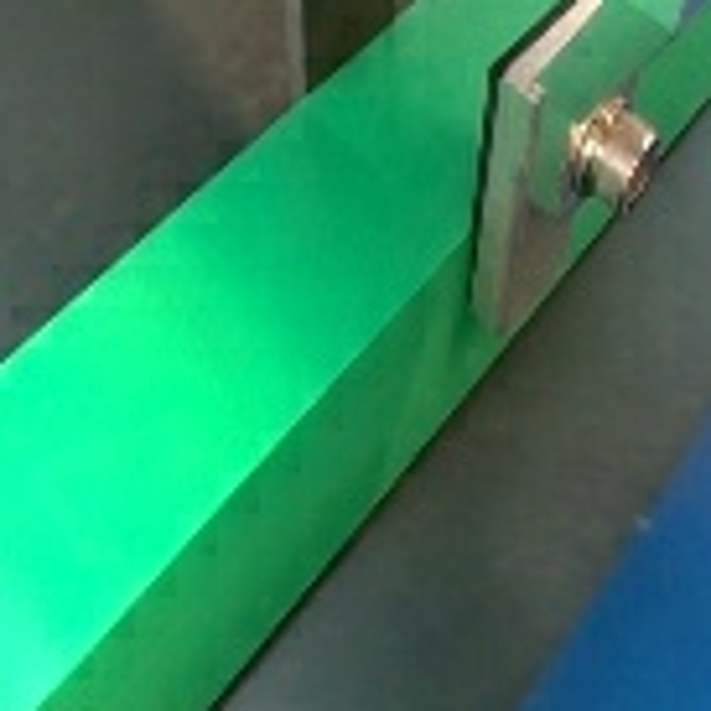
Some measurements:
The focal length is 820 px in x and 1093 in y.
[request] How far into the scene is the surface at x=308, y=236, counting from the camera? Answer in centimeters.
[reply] Estimated at 12.6 centimeters.
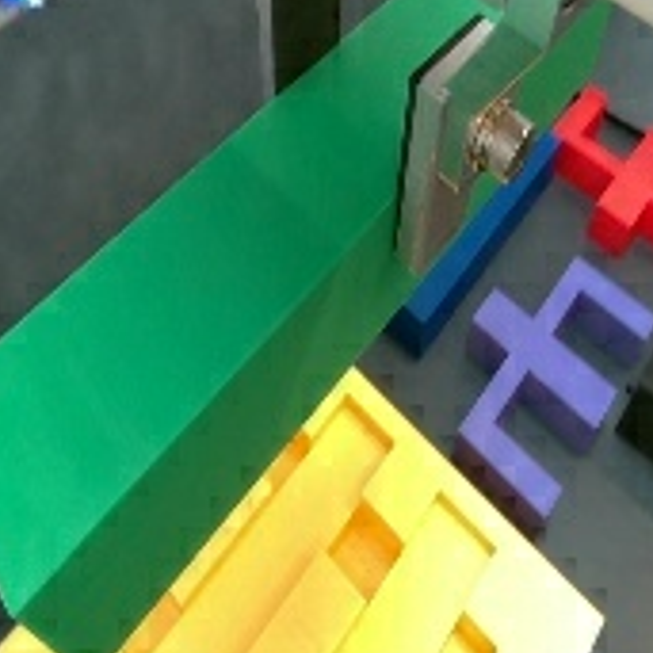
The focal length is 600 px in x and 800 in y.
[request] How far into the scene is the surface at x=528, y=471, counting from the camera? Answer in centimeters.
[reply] Estimated at 38.4 centimeters.
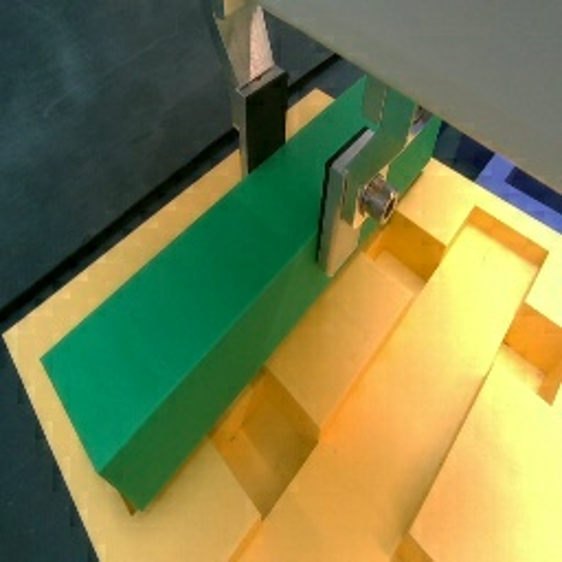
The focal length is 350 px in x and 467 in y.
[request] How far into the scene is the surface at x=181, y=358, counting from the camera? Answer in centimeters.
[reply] Estimated at 10.2 centimeters.
